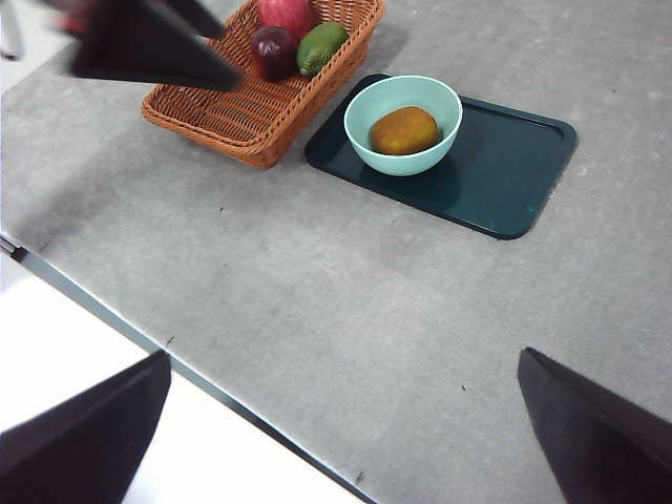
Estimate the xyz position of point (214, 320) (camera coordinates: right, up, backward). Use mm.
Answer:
(-125, -68, -455)

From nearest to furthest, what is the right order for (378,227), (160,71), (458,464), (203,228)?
(160,71)
(458,464)
(378,227)
(203,228)

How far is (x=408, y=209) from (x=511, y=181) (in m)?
0.11

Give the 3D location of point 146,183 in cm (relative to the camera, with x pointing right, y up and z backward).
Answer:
(-23.9, 8.1, -57.3)

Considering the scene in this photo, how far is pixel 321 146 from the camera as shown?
0.56 m

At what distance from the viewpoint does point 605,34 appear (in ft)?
1.95

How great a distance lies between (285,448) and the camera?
0.38 metres

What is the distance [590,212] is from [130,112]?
58.5cm

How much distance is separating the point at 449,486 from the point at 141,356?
0.976 feet

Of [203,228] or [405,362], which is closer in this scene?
[405,362]

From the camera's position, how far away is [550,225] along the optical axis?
0.46 metres

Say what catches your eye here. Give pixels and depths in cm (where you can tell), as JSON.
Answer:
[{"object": "green fruit", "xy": [320, 47], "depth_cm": 57.7}, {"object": "wicker basket", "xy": [235, 105], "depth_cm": 61.5}, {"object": "dark tray", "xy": [504, 167], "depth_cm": 50.0}, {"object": "red fruit", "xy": [287, 12]}, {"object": "yellowish fruit", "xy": [404, 129], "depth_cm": 48.7}, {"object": "dark purple fruit", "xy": [273, 49], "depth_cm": 58.5}]

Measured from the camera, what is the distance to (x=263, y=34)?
0.59 metres

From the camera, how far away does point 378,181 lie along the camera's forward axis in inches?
20.34

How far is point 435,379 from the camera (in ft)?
1.29

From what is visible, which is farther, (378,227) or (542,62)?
(542,62)

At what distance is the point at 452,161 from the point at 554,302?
188 millimetres

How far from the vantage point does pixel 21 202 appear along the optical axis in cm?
59.0
